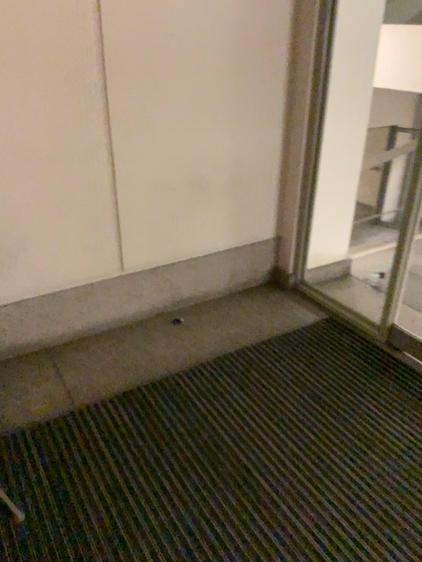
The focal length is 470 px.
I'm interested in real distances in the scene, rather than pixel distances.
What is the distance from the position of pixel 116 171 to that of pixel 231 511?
1.44 meters

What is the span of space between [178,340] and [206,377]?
317 mm

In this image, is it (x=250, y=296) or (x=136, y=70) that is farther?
(x=250, y=296)

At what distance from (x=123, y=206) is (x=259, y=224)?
2.74ft

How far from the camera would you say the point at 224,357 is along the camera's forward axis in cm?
222

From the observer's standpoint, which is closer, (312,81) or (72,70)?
(72,70)

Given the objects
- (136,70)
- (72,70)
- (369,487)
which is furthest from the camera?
(136,70)

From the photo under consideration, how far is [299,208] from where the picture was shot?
104 inches

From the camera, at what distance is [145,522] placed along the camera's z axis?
1.47 m

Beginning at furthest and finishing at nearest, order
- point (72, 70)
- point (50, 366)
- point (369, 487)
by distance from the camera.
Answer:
point (50, 366), point (72, 70), point (369, 487)

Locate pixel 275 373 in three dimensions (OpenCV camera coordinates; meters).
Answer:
(0.29, 0.44, 2.12)

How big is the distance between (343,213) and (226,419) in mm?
1556

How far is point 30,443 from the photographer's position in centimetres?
174

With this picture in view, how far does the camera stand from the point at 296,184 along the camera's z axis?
103 inches

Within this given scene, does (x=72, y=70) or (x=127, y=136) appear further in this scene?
(x=127, y=136)

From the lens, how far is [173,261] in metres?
2.48

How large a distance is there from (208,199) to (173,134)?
0.40 meters

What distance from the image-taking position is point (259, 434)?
1797mm

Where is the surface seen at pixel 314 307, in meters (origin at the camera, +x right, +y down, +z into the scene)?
(0.58, 0.18, 2.62)

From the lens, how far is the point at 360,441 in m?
1.77

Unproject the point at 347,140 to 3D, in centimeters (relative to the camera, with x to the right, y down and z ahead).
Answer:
(76, -75, 261)

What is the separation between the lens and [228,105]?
2.26m

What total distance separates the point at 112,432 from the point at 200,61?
161cm
